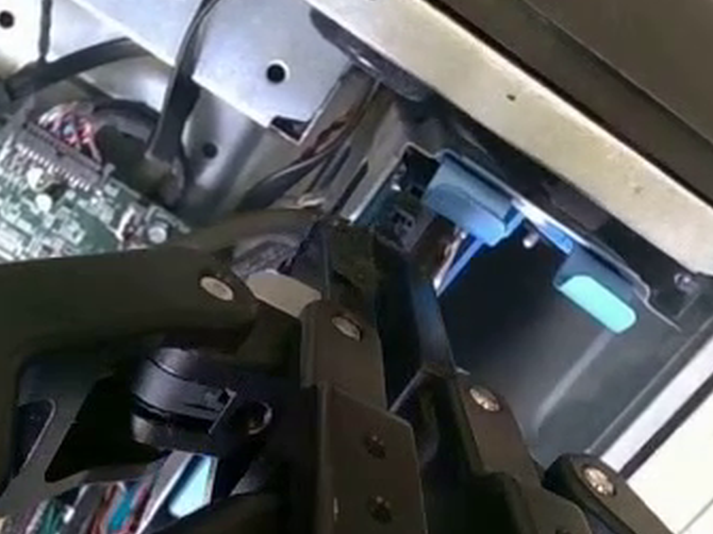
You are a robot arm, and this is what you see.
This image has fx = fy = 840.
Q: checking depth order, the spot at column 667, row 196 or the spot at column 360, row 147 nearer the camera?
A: spot at column 667, row 196
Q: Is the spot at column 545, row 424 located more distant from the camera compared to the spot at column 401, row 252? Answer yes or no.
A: yes
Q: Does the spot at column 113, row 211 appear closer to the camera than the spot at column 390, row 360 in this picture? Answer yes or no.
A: no
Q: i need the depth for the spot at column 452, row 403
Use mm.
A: 119
